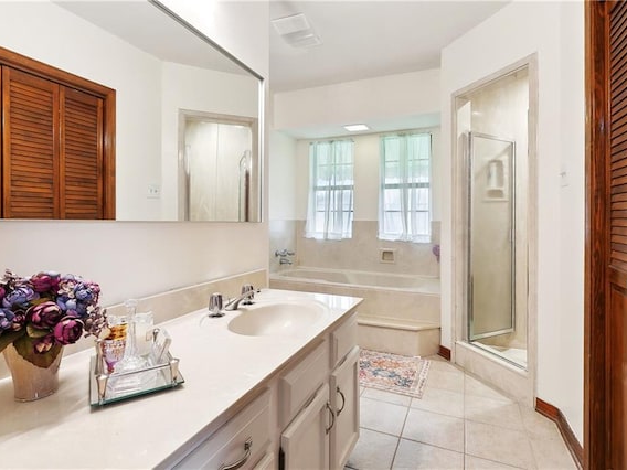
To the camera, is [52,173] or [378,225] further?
[378,225]

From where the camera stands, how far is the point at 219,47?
154 centimetres

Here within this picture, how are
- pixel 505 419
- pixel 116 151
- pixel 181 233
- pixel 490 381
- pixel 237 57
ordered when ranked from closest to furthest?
pixel 116 151, pixel 181 233, pixel 237 57, pixel 505 419, pixel 490 381

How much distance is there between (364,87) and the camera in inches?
135

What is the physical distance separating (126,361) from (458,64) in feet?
9.50

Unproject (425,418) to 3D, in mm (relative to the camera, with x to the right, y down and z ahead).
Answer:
(678, 1109, 2006)

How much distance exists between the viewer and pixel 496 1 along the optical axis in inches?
84.9

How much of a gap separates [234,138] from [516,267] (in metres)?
2.60

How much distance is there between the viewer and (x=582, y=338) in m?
1.57

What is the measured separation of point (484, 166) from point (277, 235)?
2.40 metres

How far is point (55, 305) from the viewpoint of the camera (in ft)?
2.28

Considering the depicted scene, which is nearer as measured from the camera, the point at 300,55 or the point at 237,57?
the point at 237,57

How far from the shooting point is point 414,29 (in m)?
2.51

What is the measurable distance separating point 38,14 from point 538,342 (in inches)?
106

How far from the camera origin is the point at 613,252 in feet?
4.56

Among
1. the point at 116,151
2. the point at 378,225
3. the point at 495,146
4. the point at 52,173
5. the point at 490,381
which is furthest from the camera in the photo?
the point at 378,225

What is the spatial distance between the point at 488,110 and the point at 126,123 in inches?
111

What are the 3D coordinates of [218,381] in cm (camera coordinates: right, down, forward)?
(-22, 34, 79)

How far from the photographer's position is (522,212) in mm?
2885

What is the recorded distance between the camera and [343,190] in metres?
4.16

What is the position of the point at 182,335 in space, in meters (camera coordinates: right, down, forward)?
(-0.42, 0.33, 1.10)

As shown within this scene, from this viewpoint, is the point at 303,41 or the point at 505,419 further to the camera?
the point at 303,41

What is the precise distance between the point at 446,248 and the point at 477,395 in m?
1.11
